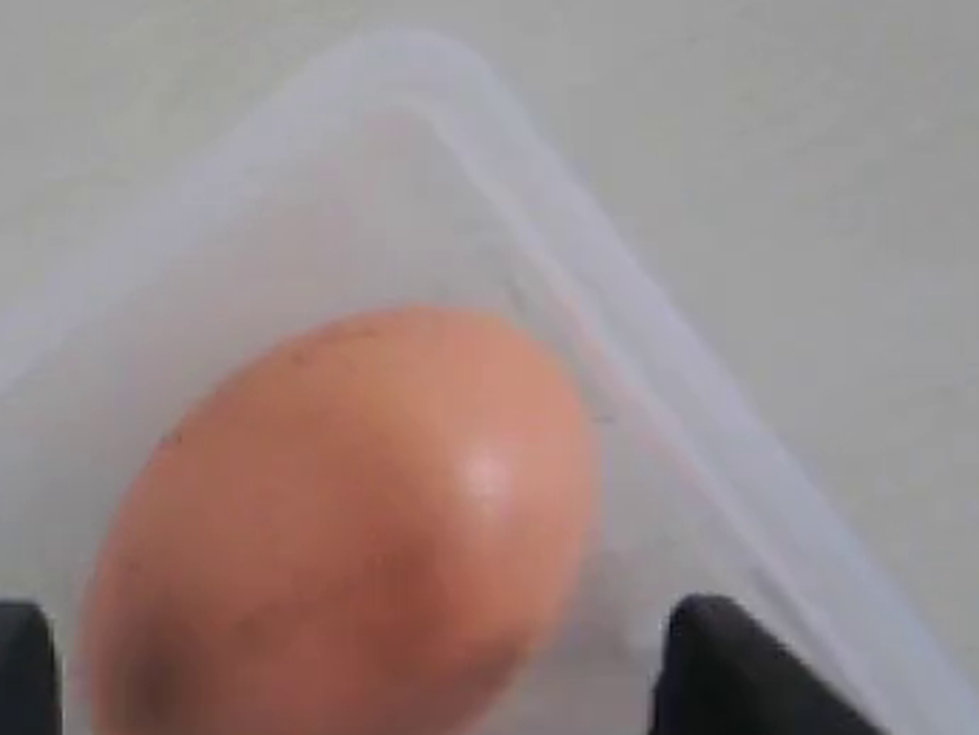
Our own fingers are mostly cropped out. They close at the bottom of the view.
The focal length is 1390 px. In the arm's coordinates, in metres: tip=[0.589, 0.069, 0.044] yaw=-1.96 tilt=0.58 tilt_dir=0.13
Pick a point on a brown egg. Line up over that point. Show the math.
Brown egg: at (341, 554)
Where the gripper would land: (409, 679)
Offset right in the image: about -0.006 m
Offset up in the image: about 0.012 m
Image right, in the arm's axes = (cos(yaw), sin(yaw)) = (cos(-1.96), sin(-1.96)) = (-0.379, -0.925)
Image up, in the arm's axes = (-sin(yaw), cos(yaw)) = (0.925, -0.379)
Move = offset right * image right + offset up * image up = -0.006 * (-0.379, -0.925) + 0.012 * (0.925, -0.379) = (0.013, 0.001) m
New position = tip + move = (0.589, 0.069) + (0.013, 0.001) = (0.602, 0.070) m
Distance to move = sqrt(0.013^2 + 0.001^2) = 0.013 m
Lined up before moving (within 0.02 m)? 0.013 < 0.02, so yes
